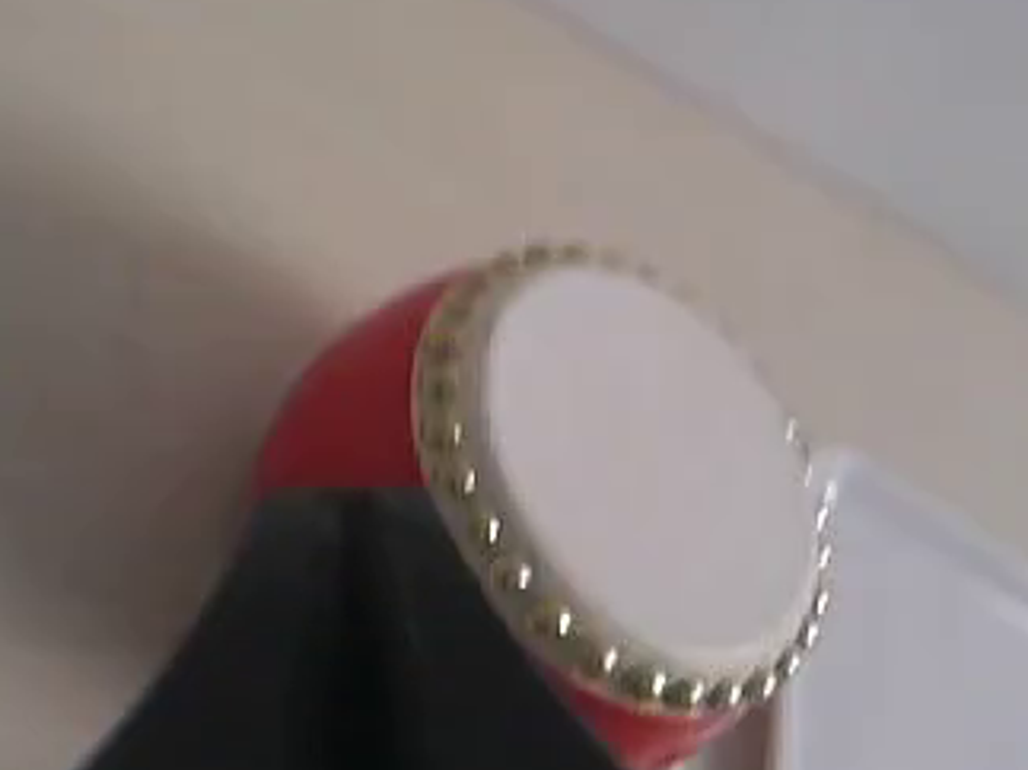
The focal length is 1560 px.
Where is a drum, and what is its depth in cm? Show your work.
Location: (612, 466)
Edges: (370, 316), (811, 645)
Size in pixels = sqrt((811 - 370)^2 + (645 - 316)^2) = 550 px
Real size ≈ 12.7 cm
Depth = focal length * real size / size in pixels = 1560 * 12.7 / 550 = 36.0 cm
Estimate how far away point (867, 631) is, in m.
0.531
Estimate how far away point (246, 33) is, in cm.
52.6
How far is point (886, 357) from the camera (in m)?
0.620
